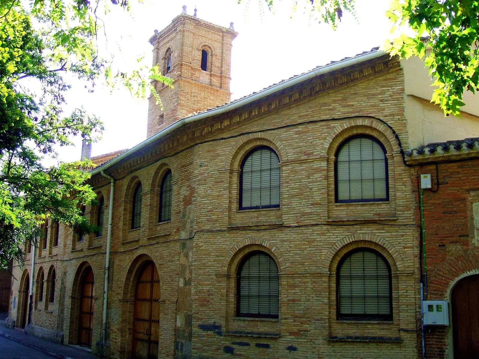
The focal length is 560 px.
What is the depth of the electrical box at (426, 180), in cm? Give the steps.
Edge pixels: (426, 173), (426, 188)
Physical span ≈ 31.4 cm
Apparent span = 188 - 173 = 15 px
Distance = focal length × physical span / apparent span = 560 × 31.4 / 15 = 1172.3 cm
